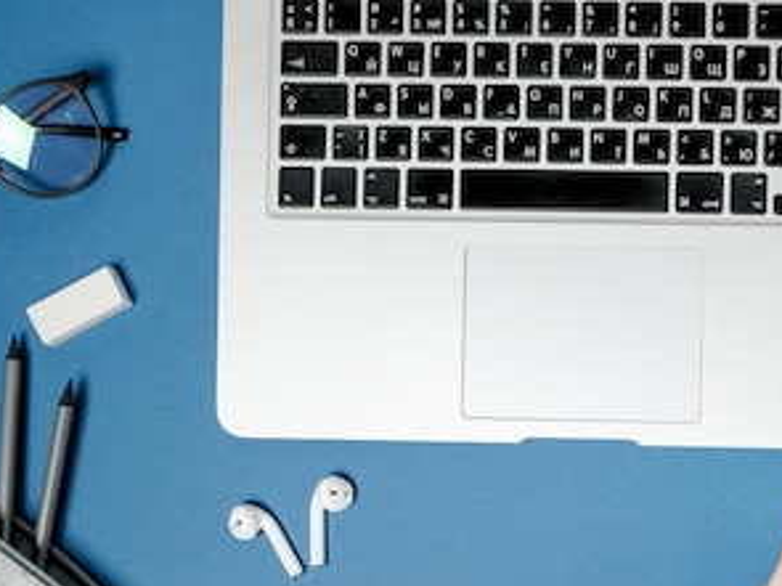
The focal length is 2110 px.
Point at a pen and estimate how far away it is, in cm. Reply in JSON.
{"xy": [9, 438], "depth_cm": 91.8}
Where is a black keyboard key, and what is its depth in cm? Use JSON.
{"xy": [563, 189], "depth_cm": 89.0}
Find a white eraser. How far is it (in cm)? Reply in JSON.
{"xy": [78, 306], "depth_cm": 91.9}
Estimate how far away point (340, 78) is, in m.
0.889
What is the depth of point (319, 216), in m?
0.896
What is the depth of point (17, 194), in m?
0.927
